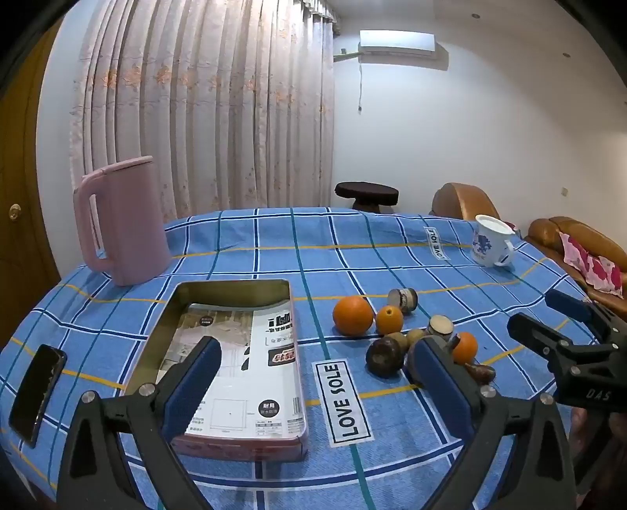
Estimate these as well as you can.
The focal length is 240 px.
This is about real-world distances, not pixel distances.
| distance between pixel <430, 87> and pixel <213, 345> | 2.87 m |
| pixel <349, 117> depth estimate | 2.29 m |
| pixel <430, 87> depth | 1.77 m |
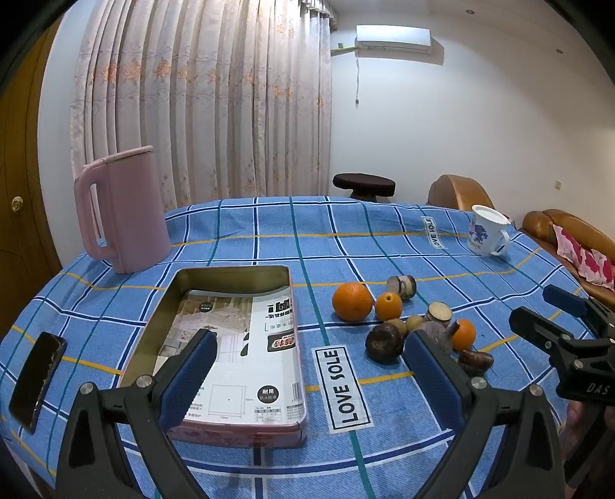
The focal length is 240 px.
| distance between pixel <426, 183> and pixel <293, 235> | 2.44 m |
| pixel <414, 436> depth estimate | 0.14 m |
| pixel <270, 75> depth | 1.28 m |
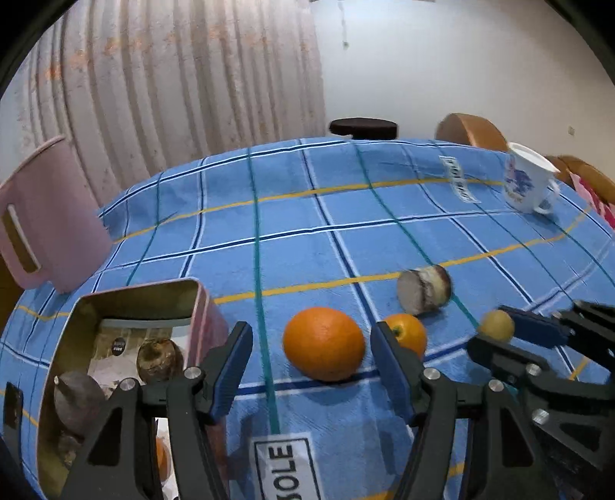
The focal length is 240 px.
| distance between pixel <157, 349> and pixel <369, 428> | 0.14 m |
| pixel <421, 349> depth estimate | 0.11 m |
| pixel <351, 220> depth | 0.26 m |
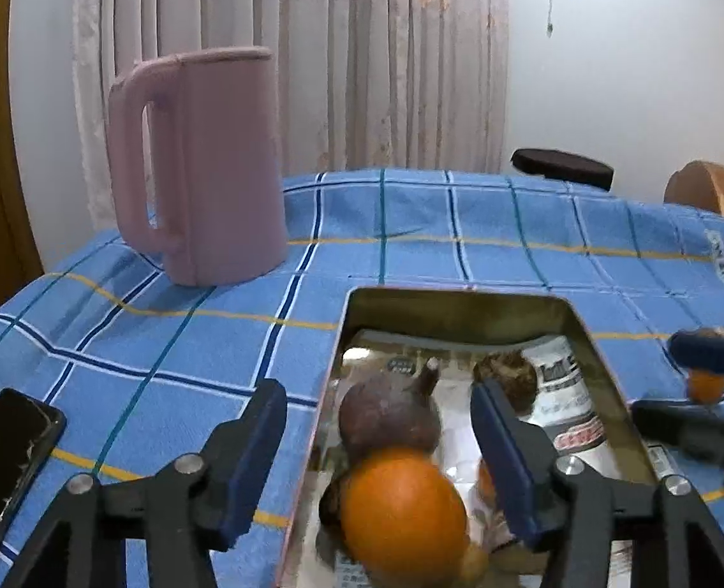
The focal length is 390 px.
| distance between pixel <652, 196> and pixel <667, 286> | 2.42 m |
| pixel <667, 286> depth estimate | 0.34 m |
| pixel <472, 224> depth | 0.42 m |
